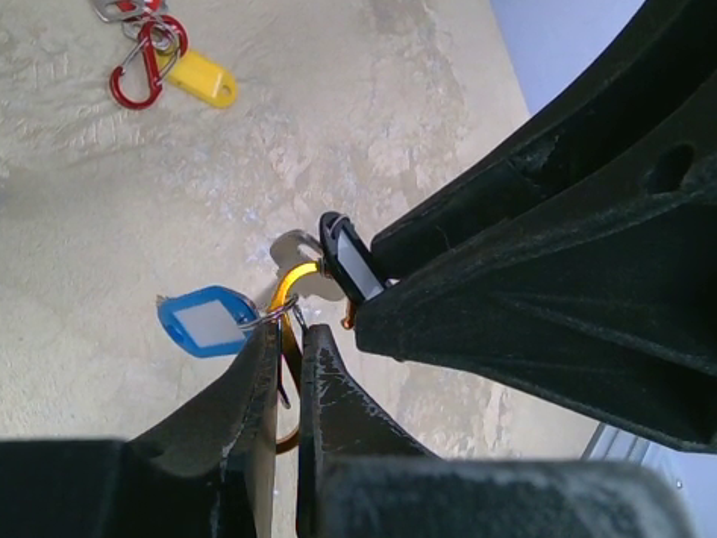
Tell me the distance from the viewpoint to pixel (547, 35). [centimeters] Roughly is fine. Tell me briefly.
Close to 55 centimeters.
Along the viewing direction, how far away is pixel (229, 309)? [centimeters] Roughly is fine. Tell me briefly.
Pixel (229, 309) sits about 18 centimeters away.
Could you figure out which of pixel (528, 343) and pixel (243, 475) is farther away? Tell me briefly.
The farther one is pixel (528, 343).
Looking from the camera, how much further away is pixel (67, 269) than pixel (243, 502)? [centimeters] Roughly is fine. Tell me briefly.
Close to 17 centimeters.
